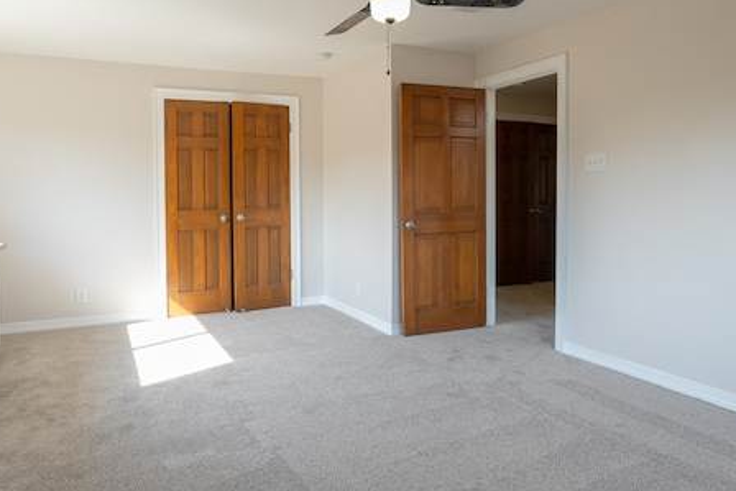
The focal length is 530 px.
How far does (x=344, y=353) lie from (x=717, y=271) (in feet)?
7.94

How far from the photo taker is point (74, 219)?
185 inches

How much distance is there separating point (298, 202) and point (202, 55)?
5.79ft

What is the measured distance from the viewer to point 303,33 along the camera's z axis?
13.1 feet

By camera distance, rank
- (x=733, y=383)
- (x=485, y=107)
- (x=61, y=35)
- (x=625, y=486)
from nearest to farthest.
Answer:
1. (x=625, y=486)
2. (x=733, y=383)
3. (x=61, y=35)
4. (x=485, y=107)

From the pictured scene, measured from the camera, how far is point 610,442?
8.73ft

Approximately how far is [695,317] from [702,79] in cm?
137

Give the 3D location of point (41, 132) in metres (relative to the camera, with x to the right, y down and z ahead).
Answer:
(-2.89, -1.00, 4.51)

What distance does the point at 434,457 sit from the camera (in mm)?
2484

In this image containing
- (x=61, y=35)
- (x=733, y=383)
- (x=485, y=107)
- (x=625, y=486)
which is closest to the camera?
(x=625, y=486)

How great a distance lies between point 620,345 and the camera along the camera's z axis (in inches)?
145

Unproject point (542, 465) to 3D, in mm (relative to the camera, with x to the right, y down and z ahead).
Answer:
(756, 953, 2428)

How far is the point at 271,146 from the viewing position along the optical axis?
5.43 metres

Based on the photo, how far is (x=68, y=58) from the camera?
455 centimetres

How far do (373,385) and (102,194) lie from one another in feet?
10.3

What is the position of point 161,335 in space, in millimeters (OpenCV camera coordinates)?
(-1759, 760, 4489)

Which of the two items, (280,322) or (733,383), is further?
(280,322)

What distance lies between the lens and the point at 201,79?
16.8ft

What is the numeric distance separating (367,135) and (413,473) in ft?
10.4

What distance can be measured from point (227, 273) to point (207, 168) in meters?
1.08

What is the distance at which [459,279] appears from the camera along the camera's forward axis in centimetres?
470

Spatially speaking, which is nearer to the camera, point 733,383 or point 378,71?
point 733,383
